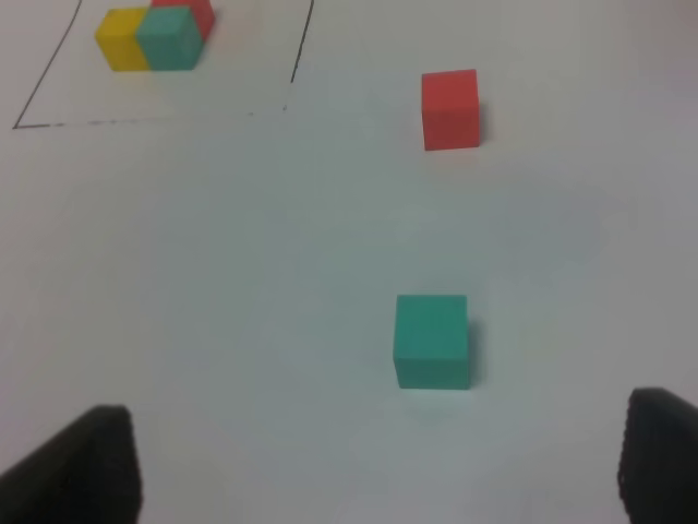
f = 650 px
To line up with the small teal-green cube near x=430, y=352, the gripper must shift right.
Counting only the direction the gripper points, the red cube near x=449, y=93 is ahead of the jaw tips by 15 inches.
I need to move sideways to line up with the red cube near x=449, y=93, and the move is 3 inches right.
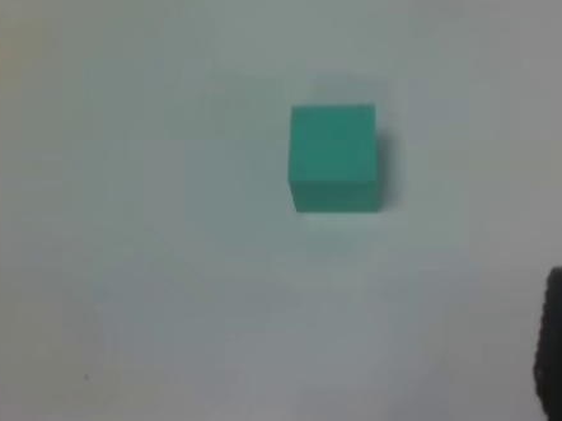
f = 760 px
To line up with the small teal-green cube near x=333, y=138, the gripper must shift right.
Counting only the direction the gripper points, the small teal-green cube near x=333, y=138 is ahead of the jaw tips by 9 inches.
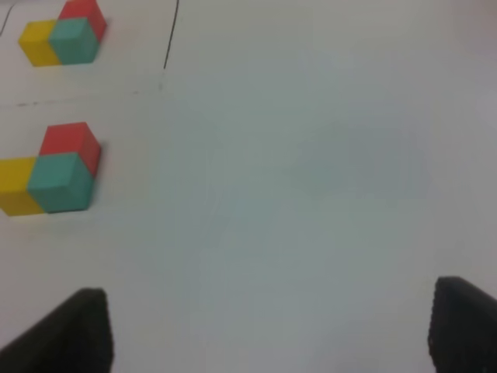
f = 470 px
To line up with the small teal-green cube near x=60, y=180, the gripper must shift left.
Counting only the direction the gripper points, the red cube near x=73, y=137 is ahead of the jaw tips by 14 inches.
